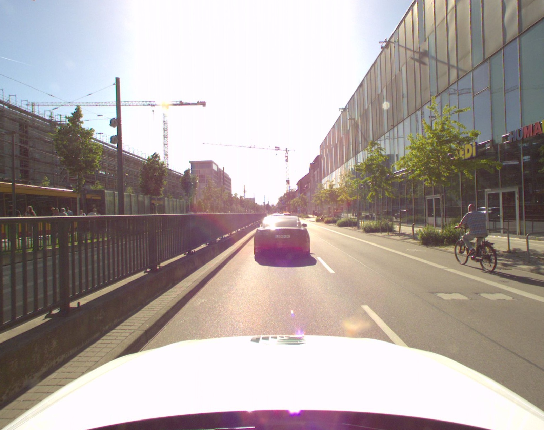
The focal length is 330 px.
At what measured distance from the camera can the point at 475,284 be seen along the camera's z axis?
6.98 meters

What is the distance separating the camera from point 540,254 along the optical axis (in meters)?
10.5

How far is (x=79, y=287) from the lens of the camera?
146 inches

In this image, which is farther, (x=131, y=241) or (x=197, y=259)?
(x=197, y=259)

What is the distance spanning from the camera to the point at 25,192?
61.5 ft

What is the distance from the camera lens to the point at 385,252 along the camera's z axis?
1240 centimetres

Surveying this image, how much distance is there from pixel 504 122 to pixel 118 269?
1831 cm

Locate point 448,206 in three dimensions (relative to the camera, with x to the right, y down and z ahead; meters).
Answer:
(11.73, -0.54, 21.72)

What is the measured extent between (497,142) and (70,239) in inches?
750

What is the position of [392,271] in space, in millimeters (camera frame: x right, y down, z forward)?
(3124, 1450, 8541)

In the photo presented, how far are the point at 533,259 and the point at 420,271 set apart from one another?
4.05 metres

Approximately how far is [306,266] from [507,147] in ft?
43.1

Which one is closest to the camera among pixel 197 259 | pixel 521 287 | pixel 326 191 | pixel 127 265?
pixel 127 265

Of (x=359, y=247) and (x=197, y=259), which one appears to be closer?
(x=197, y=259)

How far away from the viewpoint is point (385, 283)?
281 inches

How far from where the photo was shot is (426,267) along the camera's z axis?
9082 millimetres

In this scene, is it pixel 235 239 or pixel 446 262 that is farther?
pixel 235 239

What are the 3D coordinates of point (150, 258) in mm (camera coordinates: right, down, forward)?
(-2166, 778, 5904)

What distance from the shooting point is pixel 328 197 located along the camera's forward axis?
45.0 metres

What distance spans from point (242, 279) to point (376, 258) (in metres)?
5.35

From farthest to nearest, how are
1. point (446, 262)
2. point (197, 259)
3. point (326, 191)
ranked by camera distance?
point (326, 191)
point (446, 262)
point (197, 259)

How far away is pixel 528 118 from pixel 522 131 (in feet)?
1.95

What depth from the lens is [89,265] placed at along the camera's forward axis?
388cm
